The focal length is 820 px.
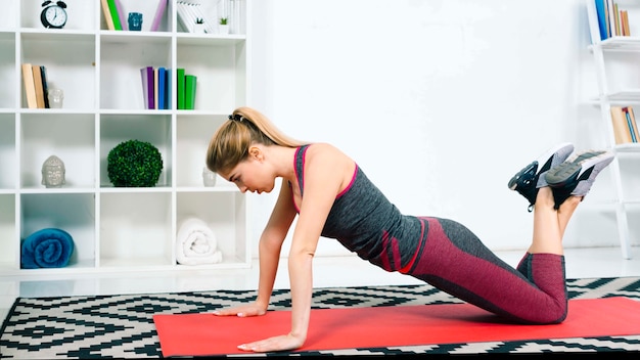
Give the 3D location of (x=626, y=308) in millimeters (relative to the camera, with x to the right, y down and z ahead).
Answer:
(1037, 434, 2771)

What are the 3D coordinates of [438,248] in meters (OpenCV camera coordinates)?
(0.34, 0.20, 2.36)

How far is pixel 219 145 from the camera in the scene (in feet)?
7.33

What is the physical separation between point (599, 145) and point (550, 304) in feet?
8.93

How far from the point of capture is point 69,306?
9.53 feet

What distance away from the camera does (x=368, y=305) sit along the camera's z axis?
2.94 metres

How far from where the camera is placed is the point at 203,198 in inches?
173

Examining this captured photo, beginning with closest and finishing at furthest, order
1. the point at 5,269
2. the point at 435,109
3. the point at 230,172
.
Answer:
the point at 230,172 < the point at 5,269 < the point at 435,109

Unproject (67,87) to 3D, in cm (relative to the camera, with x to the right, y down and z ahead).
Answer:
(-128, -47, 416)

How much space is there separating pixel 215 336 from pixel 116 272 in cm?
180

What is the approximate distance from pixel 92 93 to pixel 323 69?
1234 mm

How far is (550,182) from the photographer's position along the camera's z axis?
2.53 m

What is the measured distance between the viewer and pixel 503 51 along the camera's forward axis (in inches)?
188

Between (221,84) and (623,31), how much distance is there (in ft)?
7.64

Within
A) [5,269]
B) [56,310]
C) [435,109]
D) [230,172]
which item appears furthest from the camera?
[435,109]

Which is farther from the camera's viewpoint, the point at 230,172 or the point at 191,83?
the point at 191,83

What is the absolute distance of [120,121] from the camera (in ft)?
14.0

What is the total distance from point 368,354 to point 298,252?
12.3 inches

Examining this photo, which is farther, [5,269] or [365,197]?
[5,269]

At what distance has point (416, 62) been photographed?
4.63m

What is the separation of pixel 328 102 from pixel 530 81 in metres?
1.24

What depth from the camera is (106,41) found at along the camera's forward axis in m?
4.20

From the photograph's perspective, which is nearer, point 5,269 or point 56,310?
point 56,310
